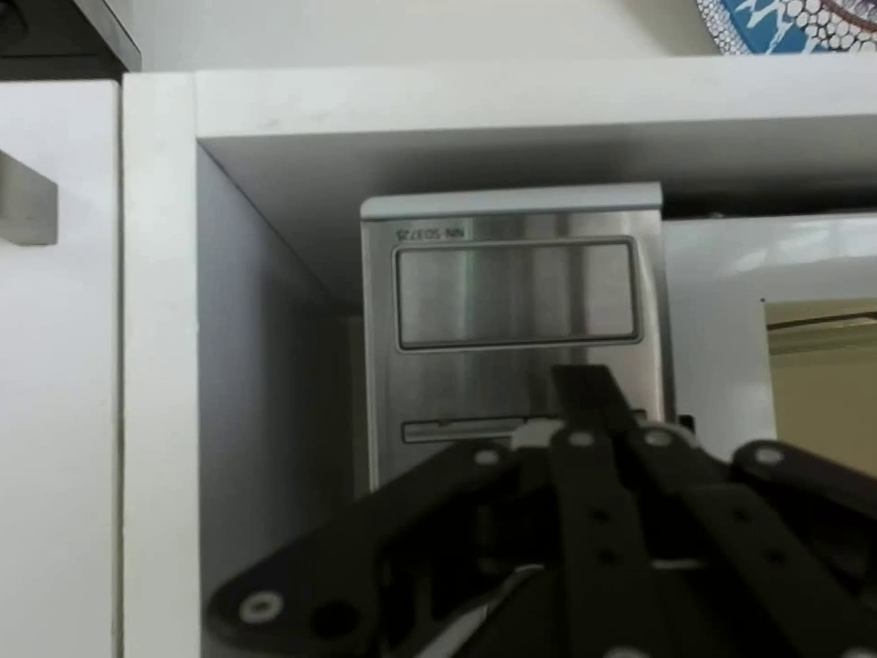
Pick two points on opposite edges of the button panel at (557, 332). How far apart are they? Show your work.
Actual size ≈ 8.5 cm
Endpoints: (365, 343), (668, 326)
Size in the image = √((668 − 365)² + (343 − 326)²) = 303 px
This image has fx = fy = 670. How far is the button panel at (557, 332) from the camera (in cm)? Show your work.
Distance = focal length × actual size ÷ size in the image = 670 × 8.5 ÷ 303 = 18.8 cm
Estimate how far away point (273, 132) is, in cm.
17.8
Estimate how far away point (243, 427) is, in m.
0.215
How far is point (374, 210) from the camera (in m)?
0.187
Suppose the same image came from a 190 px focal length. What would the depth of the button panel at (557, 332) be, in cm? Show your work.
Distance = focal length × actual size ÷ size in the image = 190 × 8.5 ÷ 303 = 5.3 cm
